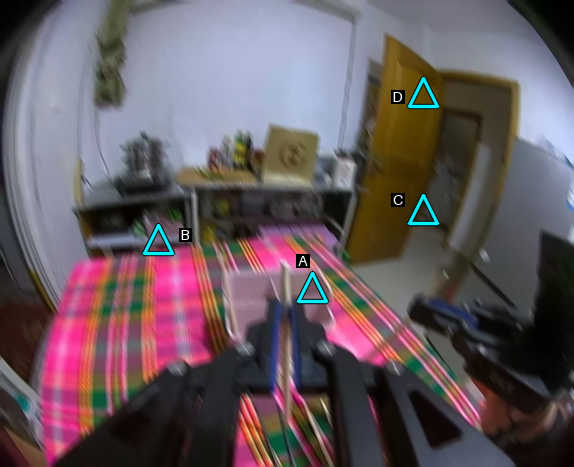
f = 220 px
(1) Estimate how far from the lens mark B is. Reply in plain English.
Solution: Estimated at 109.3 cm.
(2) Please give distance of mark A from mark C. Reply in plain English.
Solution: Approximately 365.0 cm.
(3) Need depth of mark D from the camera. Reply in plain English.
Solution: It's 116.8 cm away.
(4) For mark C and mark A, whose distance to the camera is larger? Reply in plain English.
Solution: Mark C is the farther one.
